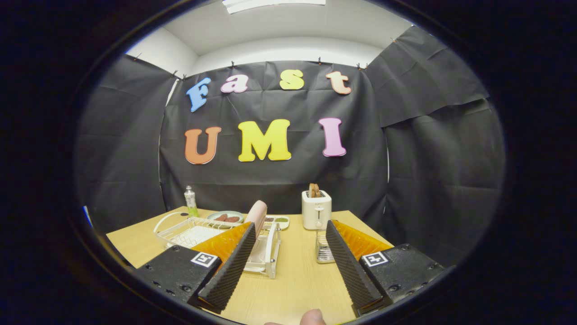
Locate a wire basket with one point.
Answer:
(189, 230)

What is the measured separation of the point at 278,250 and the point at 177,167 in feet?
3.205

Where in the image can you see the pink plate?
(258, 214)

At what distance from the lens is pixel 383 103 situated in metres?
0.824

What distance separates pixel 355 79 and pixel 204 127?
125.9cm

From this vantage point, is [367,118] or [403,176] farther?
[367,118]

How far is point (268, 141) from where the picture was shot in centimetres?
89.8

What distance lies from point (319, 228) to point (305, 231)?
61mm

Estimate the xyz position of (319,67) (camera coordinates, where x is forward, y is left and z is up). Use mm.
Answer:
(917, -227, 954)

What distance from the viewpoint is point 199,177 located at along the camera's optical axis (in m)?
0.859

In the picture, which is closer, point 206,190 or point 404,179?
point 404,179

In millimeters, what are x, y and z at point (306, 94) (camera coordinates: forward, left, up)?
(916, -101, 595)

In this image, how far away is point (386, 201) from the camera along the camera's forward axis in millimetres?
883

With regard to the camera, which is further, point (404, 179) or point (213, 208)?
point (213, 208)

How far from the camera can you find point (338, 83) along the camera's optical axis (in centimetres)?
89.8

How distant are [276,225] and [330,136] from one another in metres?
0.735

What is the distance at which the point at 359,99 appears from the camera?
2.932 feet

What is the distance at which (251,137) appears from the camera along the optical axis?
893 millimetres

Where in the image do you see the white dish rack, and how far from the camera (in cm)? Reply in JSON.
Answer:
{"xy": [267, 253], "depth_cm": 25.8}

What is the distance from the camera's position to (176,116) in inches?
33.04
